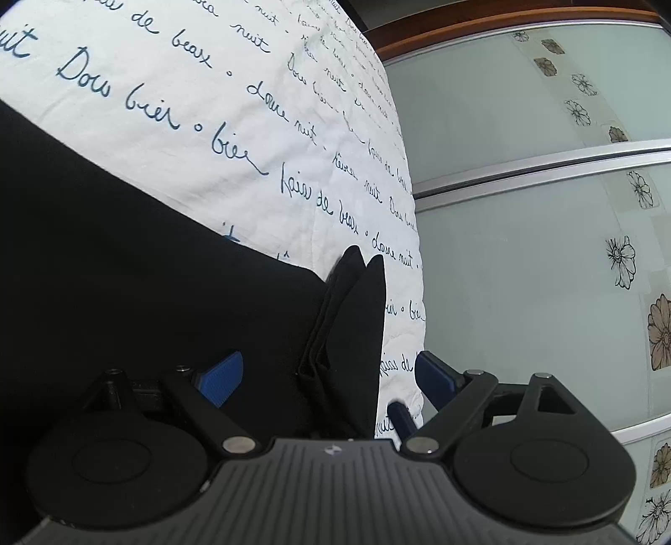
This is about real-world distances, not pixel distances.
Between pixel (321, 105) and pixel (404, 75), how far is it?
111.6 centimeters
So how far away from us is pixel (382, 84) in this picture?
52.1 centimeters
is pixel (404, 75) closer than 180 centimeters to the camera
yep
